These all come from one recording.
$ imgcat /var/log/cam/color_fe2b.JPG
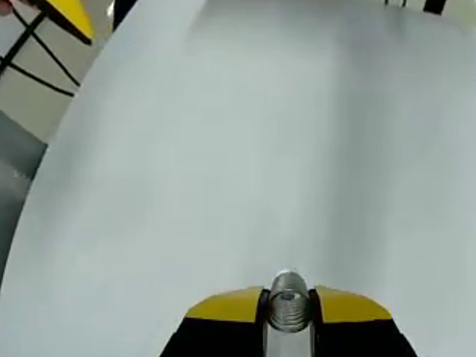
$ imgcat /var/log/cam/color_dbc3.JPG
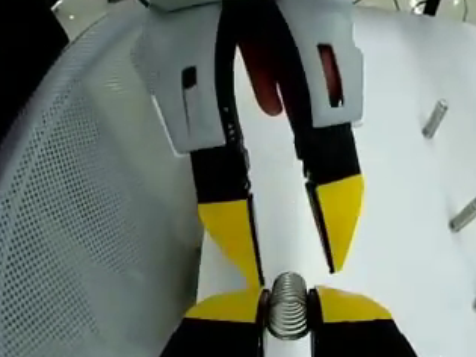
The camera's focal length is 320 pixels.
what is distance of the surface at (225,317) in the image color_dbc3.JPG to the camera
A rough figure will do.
9 cm

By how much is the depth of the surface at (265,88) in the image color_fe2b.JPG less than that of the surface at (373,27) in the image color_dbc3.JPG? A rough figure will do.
19 cm

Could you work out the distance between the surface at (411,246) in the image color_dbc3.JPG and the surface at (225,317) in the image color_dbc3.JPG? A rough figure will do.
25 cm

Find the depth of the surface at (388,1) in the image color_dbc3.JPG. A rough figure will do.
199 cm

